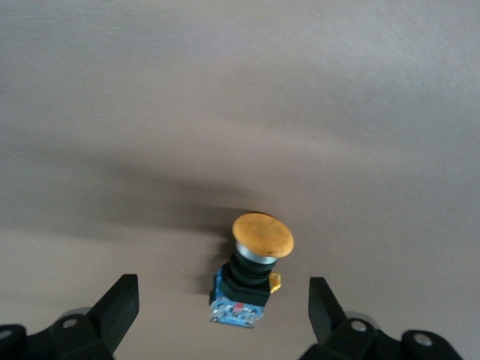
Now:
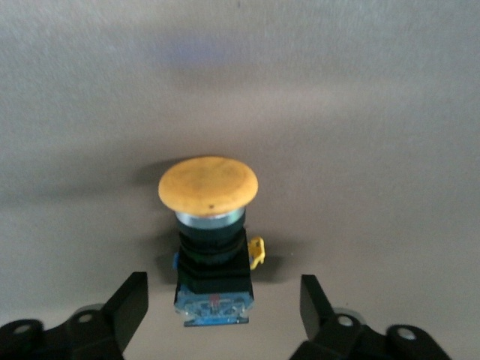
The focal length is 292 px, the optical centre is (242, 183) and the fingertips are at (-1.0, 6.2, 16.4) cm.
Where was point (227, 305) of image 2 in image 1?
[245, 313]
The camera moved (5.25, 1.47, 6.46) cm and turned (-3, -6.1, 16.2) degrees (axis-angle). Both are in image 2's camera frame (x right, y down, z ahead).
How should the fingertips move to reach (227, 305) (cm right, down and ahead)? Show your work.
Match in image 1: (245, 313)
Lens distortion: small
Without the rotation = (245, 313) rotated by (3, 6.1, -16.2) degrees = (309, 287)
Shift in x = 309 - 227 = 82 px
Pixels from centre = 309 - 242 = 67 px
Depth = (focal length × move right - pixels from centre × move ahead) / shift = (292 × 5.25 - 67 × 6.46) / 82 = (1533 - 432.82) / 82 = 1100.18 / 82 = 13.4 cm
Right of the camera = (x - centre x) × depth / focal length = (227 - 242) × 13.4 / 292 = -0.7 cm
Down from the camera = (y - centre y) × depth / focal length = (305 - 183) × 13.4 / 292 = 5.6 cm
From the fingertips = (right, down, depth) - fingertips = (-0.7, 5.6, 13.4) - (-1.0, 6.2, 16.4) = (0.3, -0.6, -3.0) cm
Between the fingers? maybe
